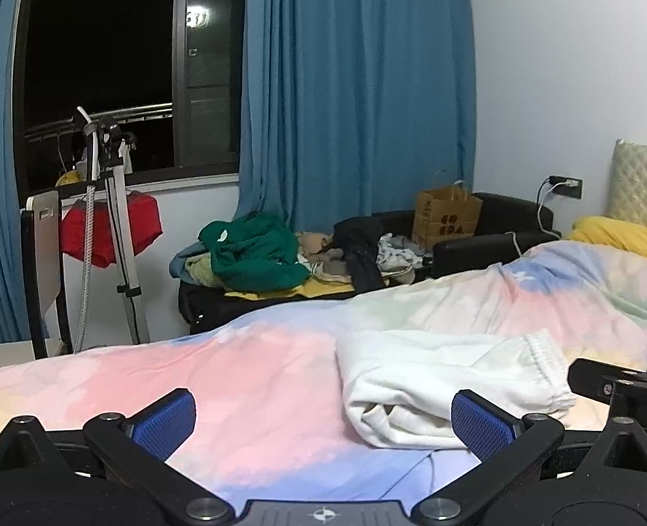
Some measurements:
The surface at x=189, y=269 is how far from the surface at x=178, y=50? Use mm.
1110 millimeters
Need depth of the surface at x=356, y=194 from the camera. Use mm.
2022 millimeters
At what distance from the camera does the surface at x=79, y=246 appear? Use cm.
131.2 centimeters
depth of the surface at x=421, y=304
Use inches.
34.8 inches
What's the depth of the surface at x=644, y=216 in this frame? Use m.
1.183 meters
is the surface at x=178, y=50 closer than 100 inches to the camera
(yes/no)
yes
